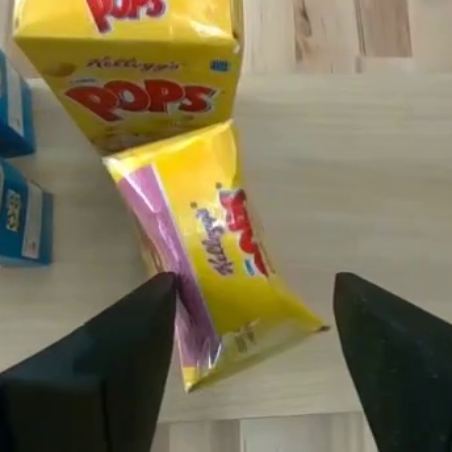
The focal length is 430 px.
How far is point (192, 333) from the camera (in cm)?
11.3
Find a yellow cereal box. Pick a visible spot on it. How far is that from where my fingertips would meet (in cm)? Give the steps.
Where the fingertips would meet: at (261, 293), depth: about 11.0 cm
Yellow cereal box: at (130, 42), depth: about 12.8 cm
Forward = object depth - fingertip depth = 12.8 - 11.0 = 1.8 cm
Right of the fingertips: about -3.8 cm
Down from the fingertips: about -7.2 cm
Straight-line distance = sqrt(forward^2 + right^2 + down^2) = sqrt(1.8^2 + (-3.8)^2 + (-7.2)^2) = 8.3 cm
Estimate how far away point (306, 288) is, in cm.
24.0
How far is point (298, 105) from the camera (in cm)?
25.7
